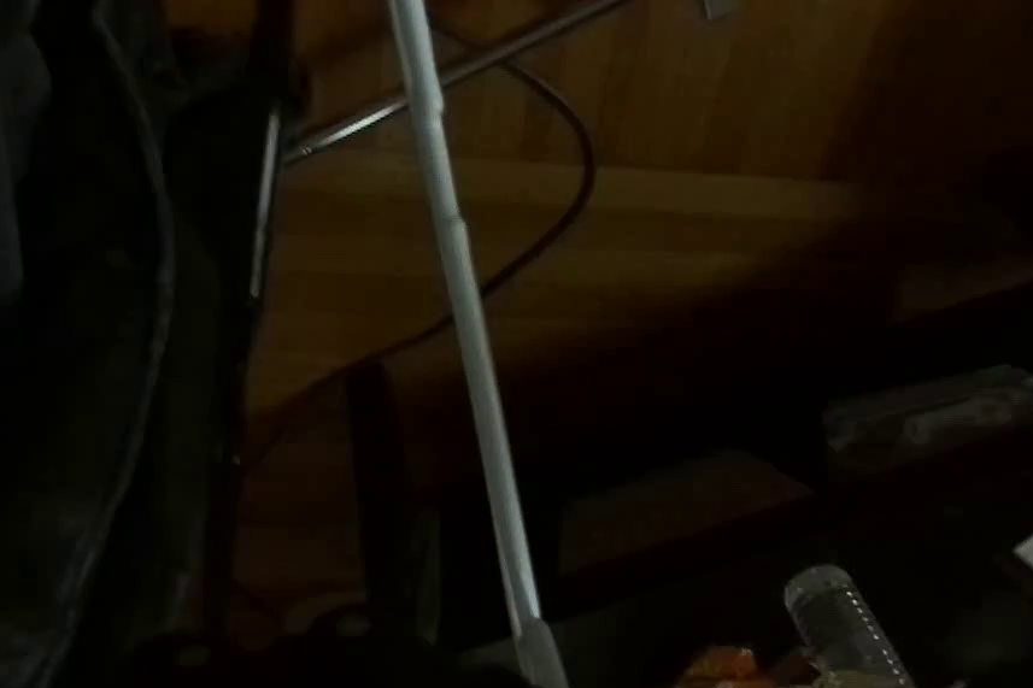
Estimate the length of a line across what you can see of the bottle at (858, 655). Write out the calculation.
Actual size ~ 6.4 cm
Endpoints: (822, 676), (887, 640)
Apparent size = sqrt((887 - 822)**2 + (676 - 640)**2) = 74 px
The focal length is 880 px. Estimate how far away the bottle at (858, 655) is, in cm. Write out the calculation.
Depth = focal length * actual size / apparent size = 880 * 6.4 / 74 = 76.1 cm
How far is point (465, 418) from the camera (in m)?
1.181
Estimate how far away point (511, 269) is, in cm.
103.6
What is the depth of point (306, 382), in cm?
109.9
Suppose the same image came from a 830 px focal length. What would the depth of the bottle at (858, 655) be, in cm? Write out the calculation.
Depth = focal length * actual size / apparent size = 830 * 6.4 / 74 = 71.8 cm
